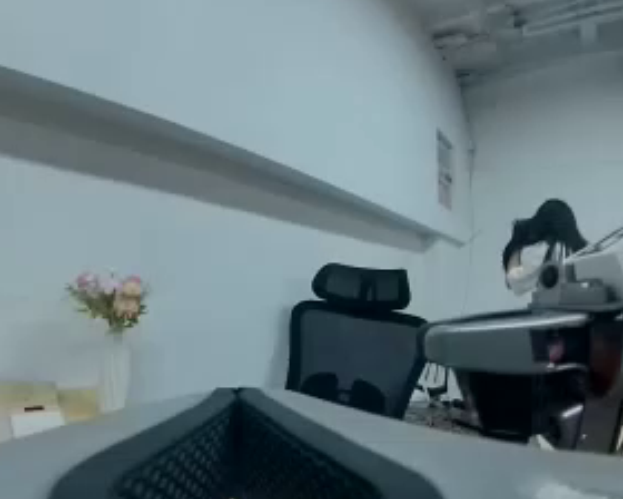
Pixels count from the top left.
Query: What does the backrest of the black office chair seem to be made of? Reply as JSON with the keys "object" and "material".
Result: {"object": "chair backrest", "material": "mesh fabric"}
Query: Is it the point near (x=30, y=422) or the surface at (x=452, y=108) that's closer to the camera? Tell me briefly.
Result: The point near (x=30, y=422), I think.
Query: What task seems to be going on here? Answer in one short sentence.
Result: No clear task can be made out, as the camera just looks across a table toward a chair, a wall and some equipment.
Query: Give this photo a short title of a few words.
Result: Office corner with chair and flowers
Query: What margin of depth does the surface at (x=214, y=210) have over the surface at (x=10, y=61)? Tell me briefly.
Result: The surface at (x=214, y=210) is 0.637 metres farther back.
